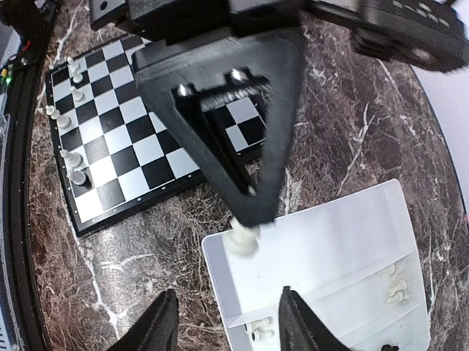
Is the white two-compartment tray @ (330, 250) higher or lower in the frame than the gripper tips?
higher
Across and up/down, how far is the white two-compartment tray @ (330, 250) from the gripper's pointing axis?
right by 127 mm and down by 121 mm
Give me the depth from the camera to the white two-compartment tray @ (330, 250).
287 mm
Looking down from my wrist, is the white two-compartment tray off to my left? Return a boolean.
false
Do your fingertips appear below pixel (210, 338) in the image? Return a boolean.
false
